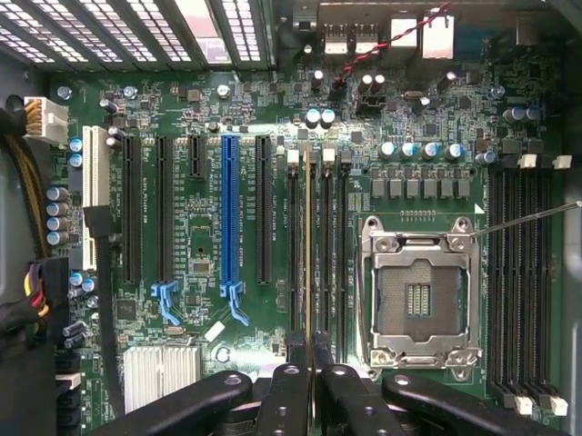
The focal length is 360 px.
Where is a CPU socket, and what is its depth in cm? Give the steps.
Pixel: (423, 279)
Opposite edges: (419, 233), (420, 368)
Size in the image = sqrt((420 - 419)^2 + (368 - 233)^2) = 135 px
Actual size ≈ 8.3 cm
Distance = focal length * actual size / size in the image = 360 * 8.3 / 135 = 22.1 cm
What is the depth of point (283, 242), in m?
0.22
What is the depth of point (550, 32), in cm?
20.8
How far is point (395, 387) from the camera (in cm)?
9.8
